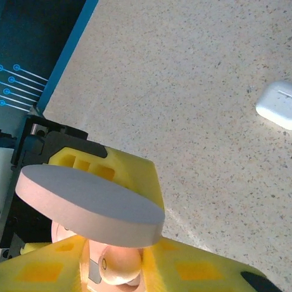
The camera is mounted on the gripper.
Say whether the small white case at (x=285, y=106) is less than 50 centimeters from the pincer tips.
yes

